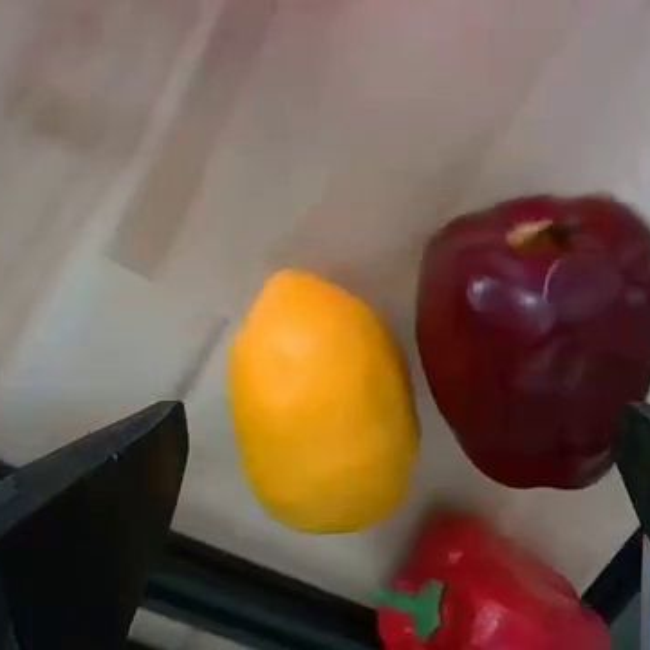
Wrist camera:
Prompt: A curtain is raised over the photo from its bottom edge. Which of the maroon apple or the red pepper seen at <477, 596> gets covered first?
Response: the red pepper

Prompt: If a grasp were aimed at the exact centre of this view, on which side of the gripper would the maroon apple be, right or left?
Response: right

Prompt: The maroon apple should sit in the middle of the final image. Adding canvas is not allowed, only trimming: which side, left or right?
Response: left

